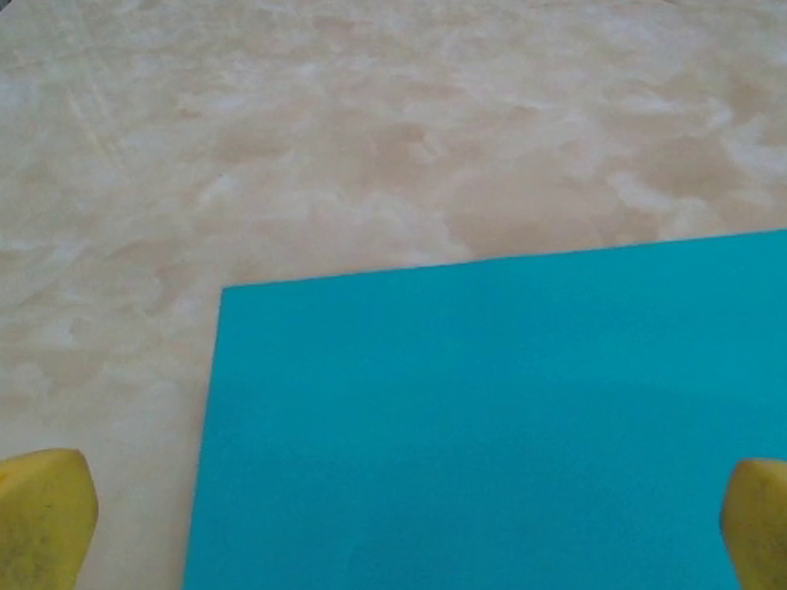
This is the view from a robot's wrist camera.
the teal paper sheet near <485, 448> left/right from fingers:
Right by 2 cm
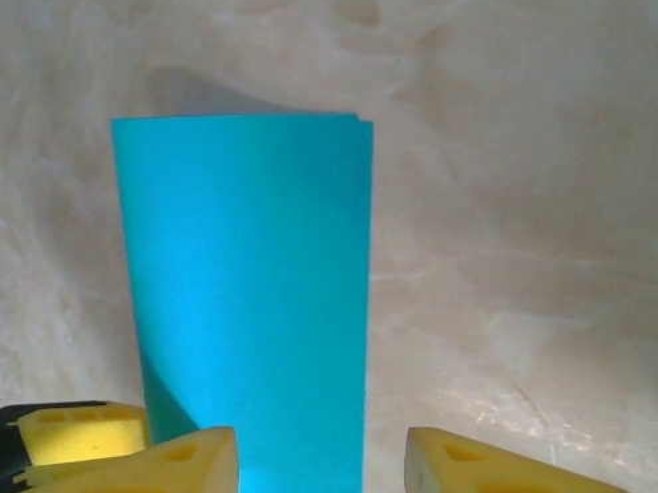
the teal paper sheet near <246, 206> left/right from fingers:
Left by 2 cm
